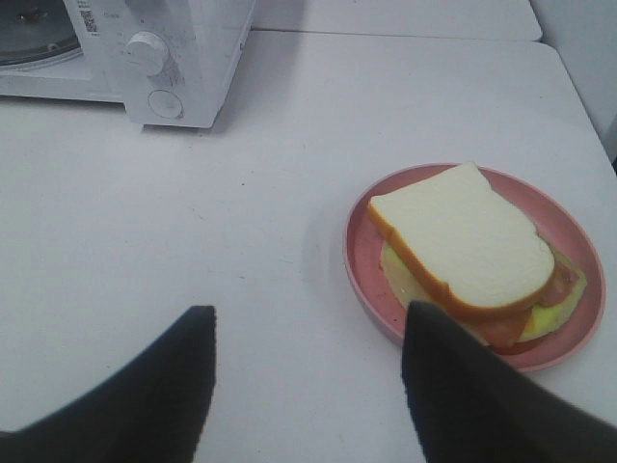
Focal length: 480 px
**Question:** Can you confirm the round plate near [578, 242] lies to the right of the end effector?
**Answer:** yes

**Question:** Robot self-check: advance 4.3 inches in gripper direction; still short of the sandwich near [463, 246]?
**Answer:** yes

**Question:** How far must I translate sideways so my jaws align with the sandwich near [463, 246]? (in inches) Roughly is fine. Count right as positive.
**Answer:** +5

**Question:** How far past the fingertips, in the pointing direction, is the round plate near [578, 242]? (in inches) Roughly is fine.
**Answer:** 11

